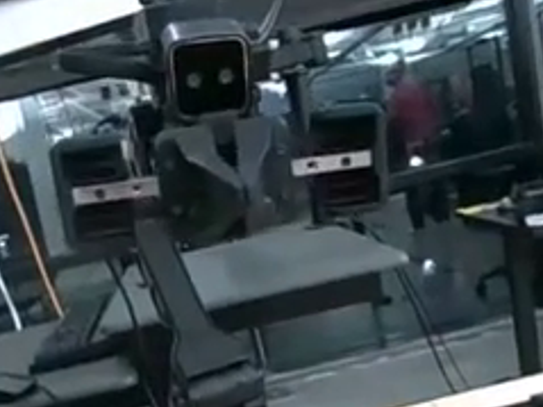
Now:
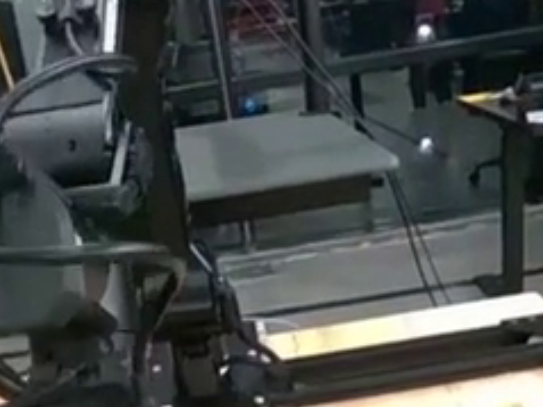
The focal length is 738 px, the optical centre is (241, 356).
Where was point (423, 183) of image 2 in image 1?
[432, 299]
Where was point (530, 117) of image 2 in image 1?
[529, 220]
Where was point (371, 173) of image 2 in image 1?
[380, 278]
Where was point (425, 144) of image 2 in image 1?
[428, 265]
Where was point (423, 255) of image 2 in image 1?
[439, 365]
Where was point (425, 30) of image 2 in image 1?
[417, 160]
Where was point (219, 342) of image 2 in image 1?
out of view
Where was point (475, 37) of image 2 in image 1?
[466, 157]
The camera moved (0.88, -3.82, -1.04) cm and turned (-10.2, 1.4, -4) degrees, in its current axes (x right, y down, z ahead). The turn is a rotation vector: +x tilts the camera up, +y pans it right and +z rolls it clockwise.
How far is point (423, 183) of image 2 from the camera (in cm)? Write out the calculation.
Match in image 1: (432, 299)
Lens distortion: small
Corrected for the turn = (432, 299) rotated by (10.2, -1.4, 4) degrees = (426, 178)
Shift in y = 178 - 183 = -5 px, too small to triangulate
Estimated depth ≈ 378.5 cm
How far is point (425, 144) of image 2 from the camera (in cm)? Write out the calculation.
Match in image 1: (428, 265)
Lens distortion: small
Corrected for the turn = (428, 265) rotated by (10.2, -1.4, 4) degrees = (426, 142)
Shift in y = 142 - 144 = -2 px, too small to triangulate
Estimated depth ≈ 371.4 cm
